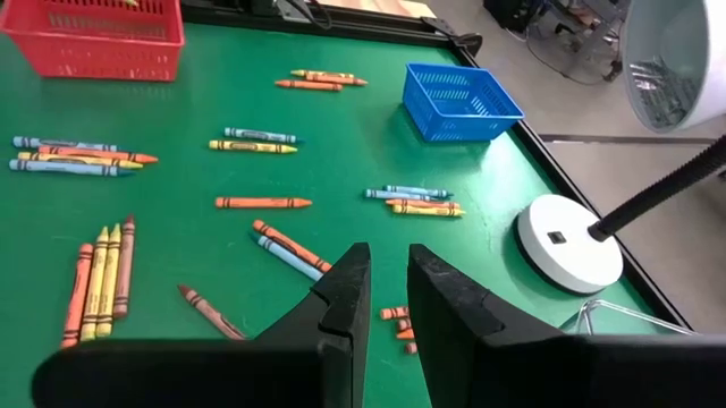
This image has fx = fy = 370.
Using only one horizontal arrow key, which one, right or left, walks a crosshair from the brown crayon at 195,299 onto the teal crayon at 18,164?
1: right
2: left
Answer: 2: left
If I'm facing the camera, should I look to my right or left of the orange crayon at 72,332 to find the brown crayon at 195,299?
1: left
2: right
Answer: 1: left
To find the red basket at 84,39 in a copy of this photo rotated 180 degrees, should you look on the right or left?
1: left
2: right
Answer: 2: right
